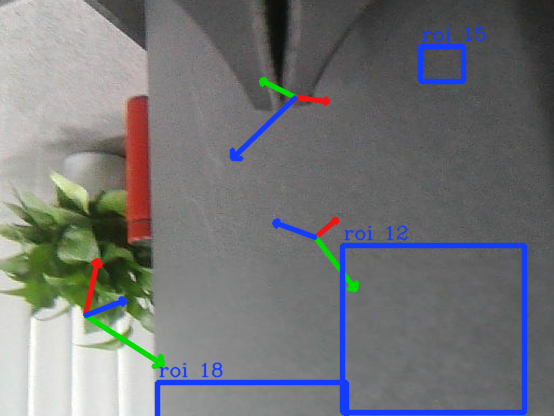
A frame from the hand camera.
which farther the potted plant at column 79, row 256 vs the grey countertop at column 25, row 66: the potted plant
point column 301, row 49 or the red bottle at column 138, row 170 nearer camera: point column 301, row 49
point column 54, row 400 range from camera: 1317 mm
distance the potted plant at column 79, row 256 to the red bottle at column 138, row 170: 215 mm
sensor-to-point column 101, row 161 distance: 1066 mm
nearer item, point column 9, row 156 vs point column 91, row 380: point column 9, row 156
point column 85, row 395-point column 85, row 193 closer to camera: point column 85, row 193
